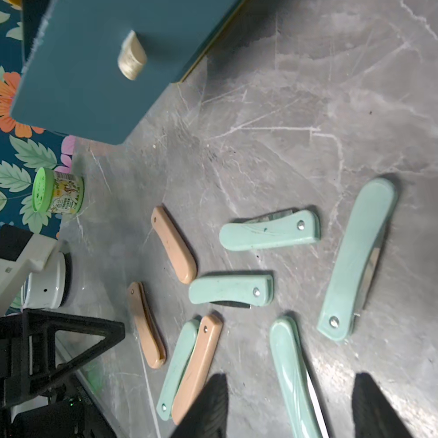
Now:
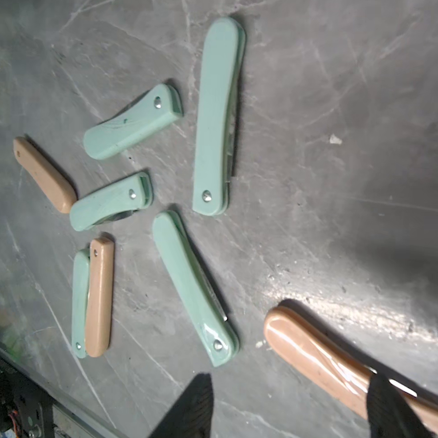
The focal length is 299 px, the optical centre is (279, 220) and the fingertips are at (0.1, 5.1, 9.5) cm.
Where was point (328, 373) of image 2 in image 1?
out of view
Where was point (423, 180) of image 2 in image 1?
out of view
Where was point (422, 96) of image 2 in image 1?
out of view
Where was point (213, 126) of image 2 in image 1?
[353, 264]
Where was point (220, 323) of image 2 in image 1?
out of view
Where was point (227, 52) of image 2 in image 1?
[381, 207]
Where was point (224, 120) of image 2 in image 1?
[365, 261]
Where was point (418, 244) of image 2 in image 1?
out of view
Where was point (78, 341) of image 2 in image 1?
[165, 403]
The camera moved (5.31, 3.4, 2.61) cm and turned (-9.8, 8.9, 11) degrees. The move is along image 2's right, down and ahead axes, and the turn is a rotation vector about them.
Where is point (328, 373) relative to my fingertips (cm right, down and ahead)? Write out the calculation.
Same point in image 1: out of view, so can't triangulate
Estimated depth ≈ 14.3 cm
Right of the camera ≈ 2.4 cm
Down from the camera ≈ 6.9 cm
Offset = (right, down, depth) − fingertips = (2.4, 6.9, 14.3) − (0.1, 5.1, 9.5) = (2.3, 1.8, 4.8) cm
Between the fingers? no
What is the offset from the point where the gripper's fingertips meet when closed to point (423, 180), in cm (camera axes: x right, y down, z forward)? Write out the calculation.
Same point in image 1: out of view, so can't triangulate
Estimated depth ≈ 12.2 cm
Right of the camera ≈ 5.8 cm
Down from the camera ≈ -1.5 cm
Offset = (right, down, depth) − fingertips = (5.8, -1.5, 12.2) − (0.1, 5.1, 9.5) = (5.7, -6.6, 2.7) cm
Between the fingers? no
